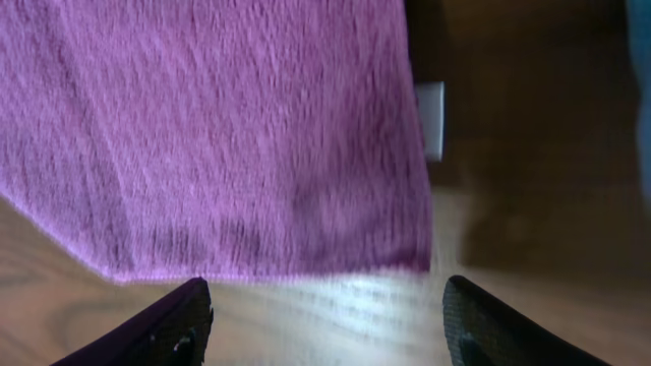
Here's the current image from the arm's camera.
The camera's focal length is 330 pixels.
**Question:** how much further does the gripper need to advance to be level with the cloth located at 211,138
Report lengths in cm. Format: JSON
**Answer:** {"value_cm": 4.5}

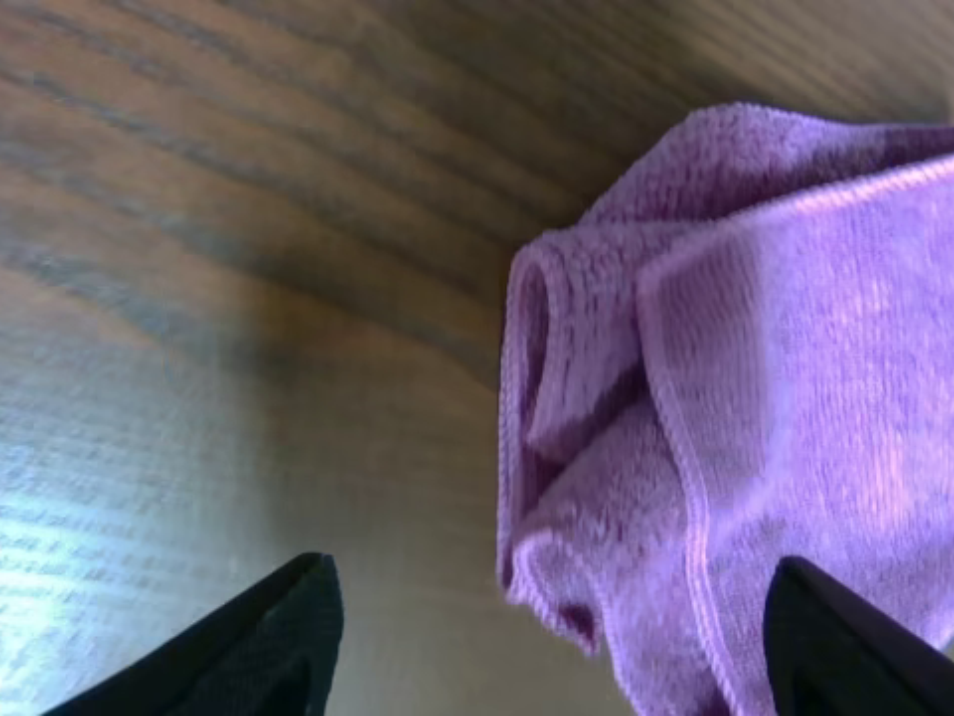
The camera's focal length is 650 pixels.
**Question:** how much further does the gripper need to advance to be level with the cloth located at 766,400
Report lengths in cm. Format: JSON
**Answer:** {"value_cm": 5.7}

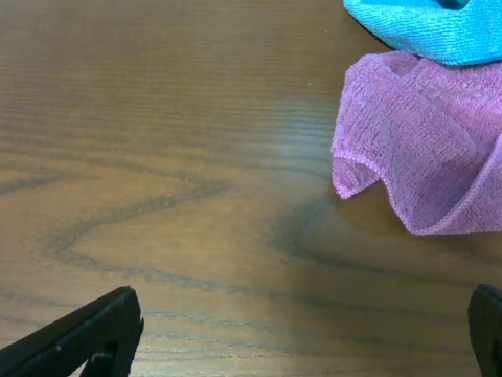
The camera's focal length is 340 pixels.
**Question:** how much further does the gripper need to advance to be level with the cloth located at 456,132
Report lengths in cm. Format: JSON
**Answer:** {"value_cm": 14.0}

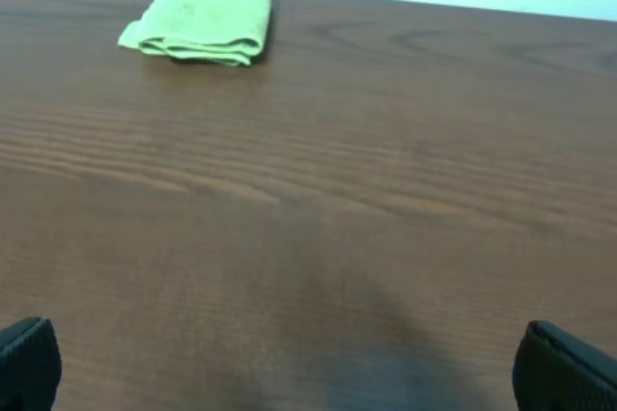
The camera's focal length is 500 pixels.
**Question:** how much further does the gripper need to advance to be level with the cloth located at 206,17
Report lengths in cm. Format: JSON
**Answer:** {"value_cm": 40.4}

